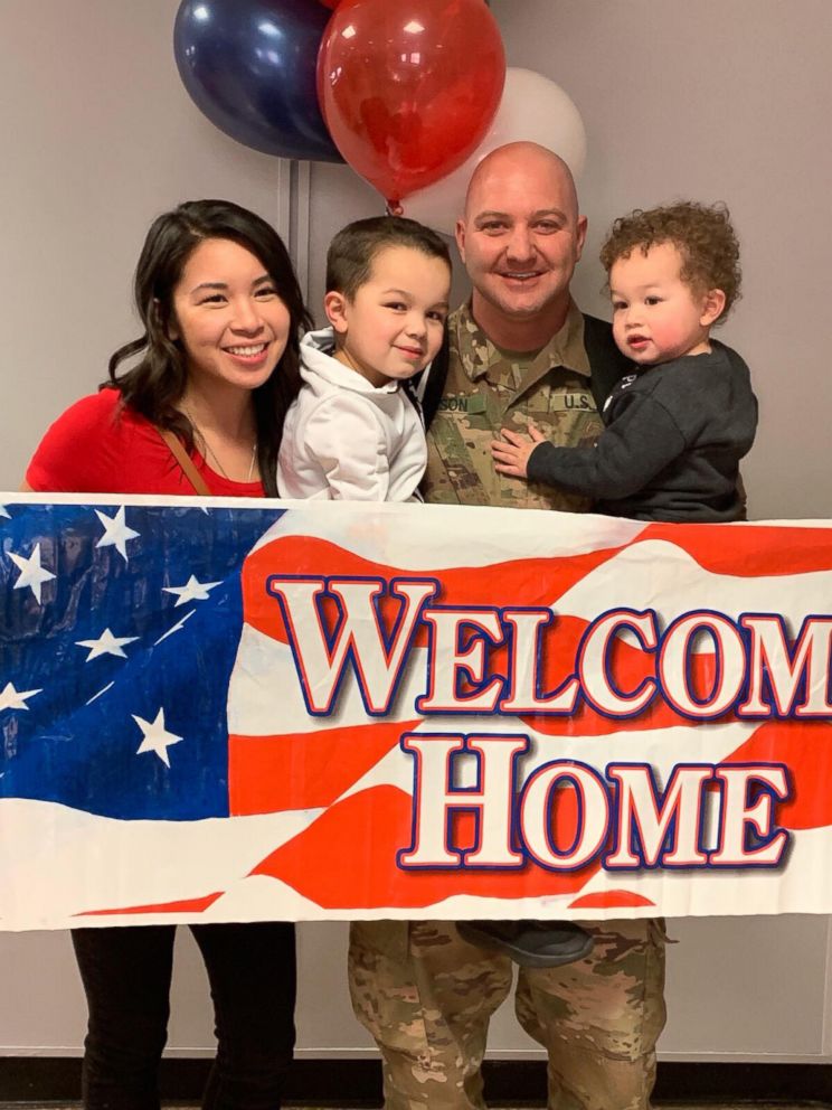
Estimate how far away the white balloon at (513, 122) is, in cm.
158.3
